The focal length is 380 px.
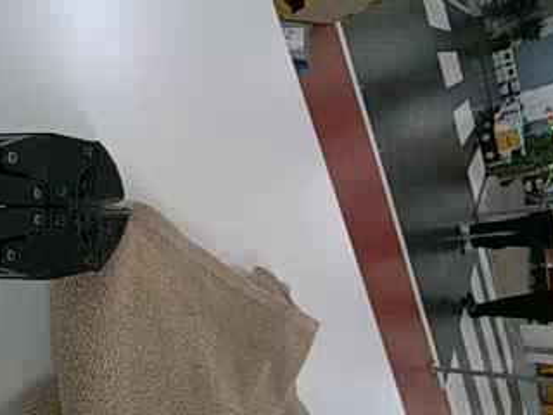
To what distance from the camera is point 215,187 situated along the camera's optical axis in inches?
12.11

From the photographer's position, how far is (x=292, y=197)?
1.285ft

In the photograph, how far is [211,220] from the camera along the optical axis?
29.8 cm

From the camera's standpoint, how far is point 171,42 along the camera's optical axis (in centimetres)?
29.5

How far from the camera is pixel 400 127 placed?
358.8 cm

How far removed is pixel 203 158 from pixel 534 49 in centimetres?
1547.8

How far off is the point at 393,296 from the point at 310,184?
253.9 centimetres

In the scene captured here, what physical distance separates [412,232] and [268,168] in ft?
10.523

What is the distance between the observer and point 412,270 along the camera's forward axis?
3.166 metres

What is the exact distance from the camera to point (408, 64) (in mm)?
4281

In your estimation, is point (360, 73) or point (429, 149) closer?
point (360, 73)

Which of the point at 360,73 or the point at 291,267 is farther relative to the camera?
the point at 360,73

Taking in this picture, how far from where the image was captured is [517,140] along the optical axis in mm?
7417

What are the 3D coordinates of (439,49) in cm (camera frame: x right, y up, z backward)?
(255.6, 248.9, -601.8)

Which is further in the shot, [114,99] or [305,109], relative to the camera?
[305,109]

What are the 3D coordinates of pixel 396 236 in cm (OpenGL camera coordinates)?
(93.5, -22.3, -300.2)

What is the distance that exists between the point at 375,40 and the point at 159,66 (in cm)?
361.7
